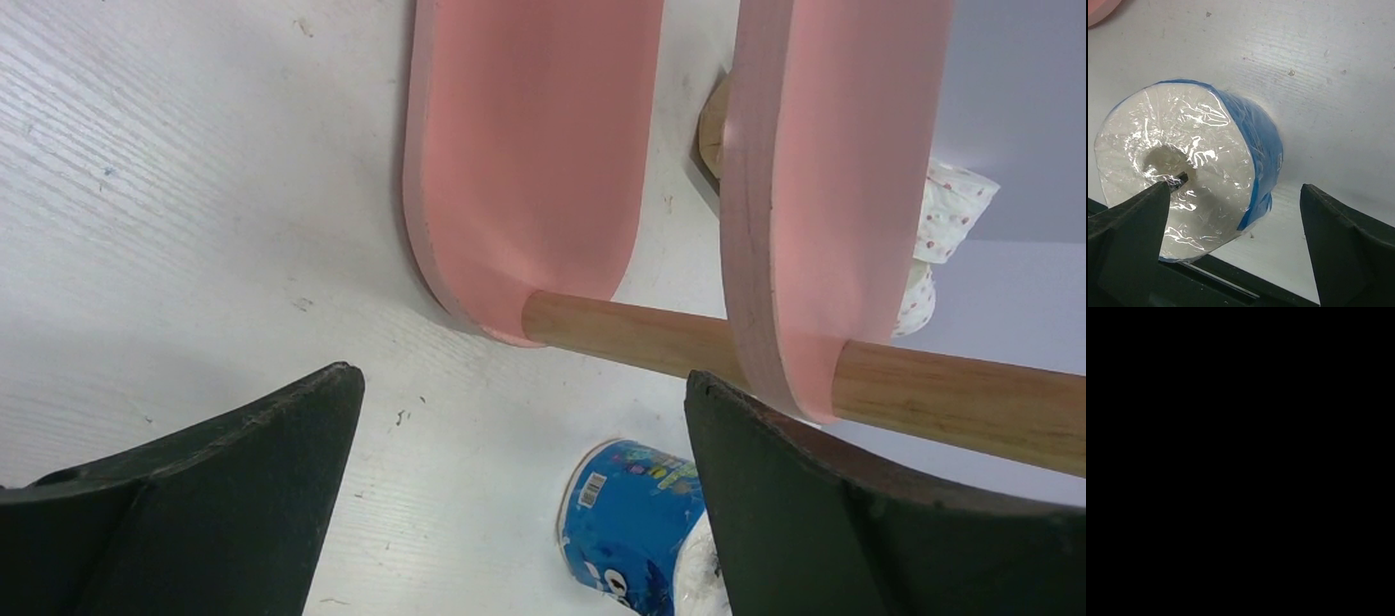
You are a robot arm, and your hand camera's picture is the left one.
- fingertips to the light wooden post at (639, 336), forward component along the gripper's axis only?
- 7 centimetres.
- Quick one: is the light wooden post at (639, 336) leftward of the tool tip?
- no
